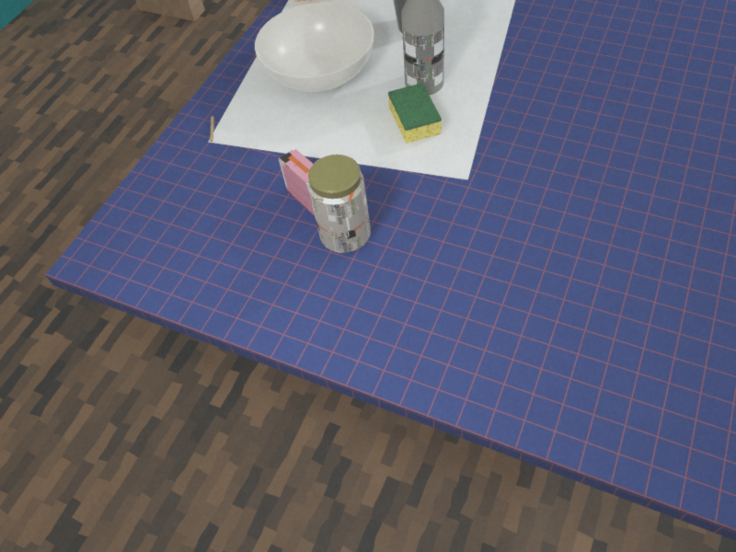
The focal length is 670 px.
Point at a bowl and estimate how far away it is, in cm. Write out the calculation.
Position in the image: (315, 46)
Edge pixels: (255, 47), (372, 47)
Apparent size = 372 - 255 = 117 px
Real size: about 19.2 cm
Distance from the camera = focal length * real size / apparent size = 670 * 19.2 / 117 = 109.9 cm
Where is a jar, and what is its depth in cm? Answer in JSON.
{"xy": [339, 202], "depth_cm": 82.8}
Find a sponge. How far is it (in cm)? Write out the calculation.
Position in the image: (414, 112)
Edge pixels: (395, 121), (433, 104)
Apparent size = sqrt((433 - 395)^2 + (121 - 104)^2) = 42 px
Real size: about 6.3 cm
Distance from the camera = focal length * real size / apparent size = 670 * 6.3 / 42 = 100.5 cm
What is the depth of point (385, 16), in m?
1.21
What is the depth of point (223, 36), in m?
2.67
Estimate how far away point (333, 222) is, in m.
0.86
